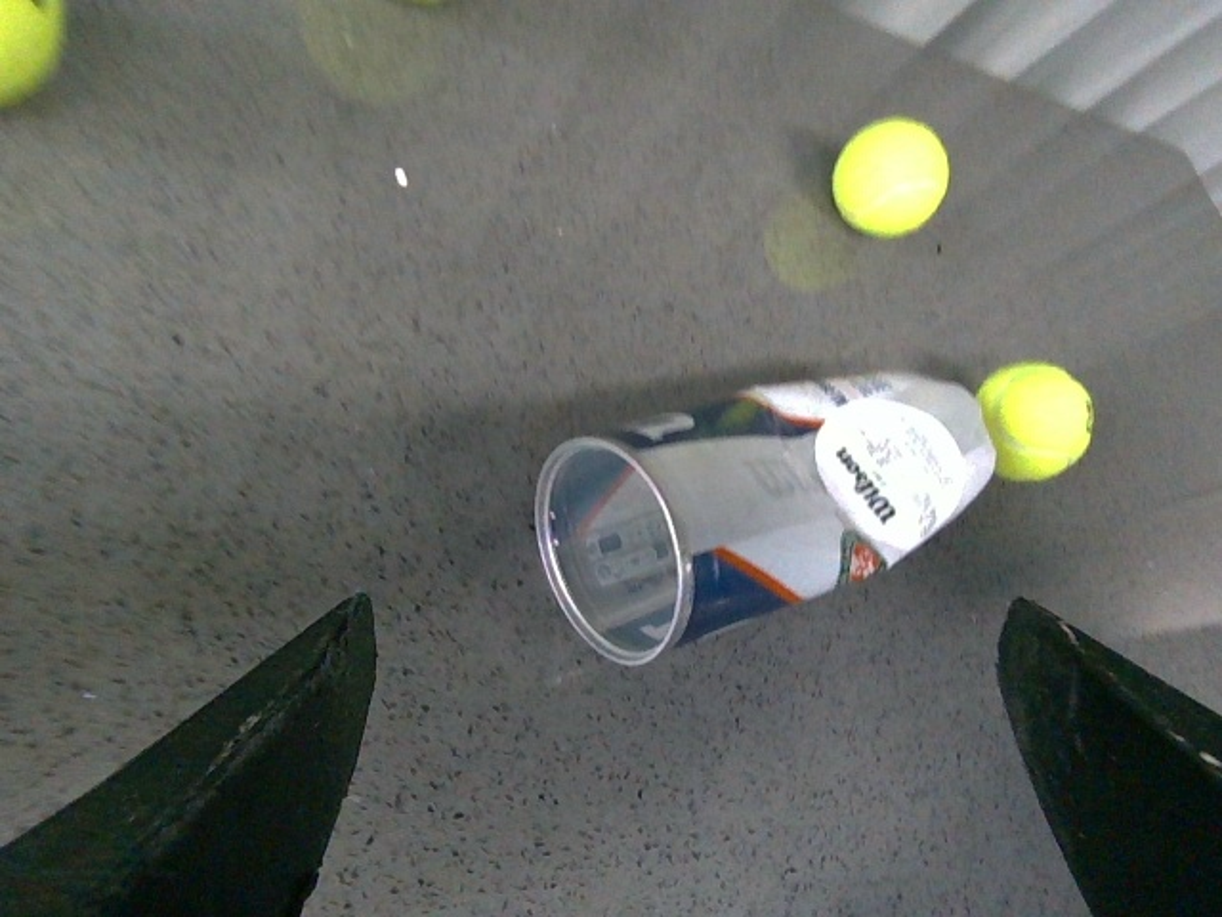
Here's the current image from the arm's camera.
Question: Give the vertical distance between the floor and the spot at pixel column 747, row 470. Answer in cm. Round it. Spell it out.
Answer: Seven centimetres

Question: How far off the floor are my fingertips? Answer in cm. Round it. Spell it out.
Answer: Seventeen centimetres

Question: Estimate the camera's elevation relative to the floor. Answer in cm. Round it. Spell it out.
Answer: Twenty-five centimetres

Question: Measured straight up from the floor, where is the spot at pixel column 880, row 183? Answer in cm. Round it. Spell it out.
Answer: Four centimetres

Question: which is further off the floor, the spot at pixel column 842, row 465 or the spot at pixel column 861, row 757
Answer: The spot at pixel column 842, row 465

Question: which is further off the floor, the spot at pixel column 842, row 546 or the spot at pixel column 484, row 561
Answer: The spot at pixel column 842, row 546

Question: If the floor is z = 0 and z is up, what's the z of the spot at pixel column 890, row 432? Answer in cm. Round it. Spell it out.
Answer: Seven centimetres

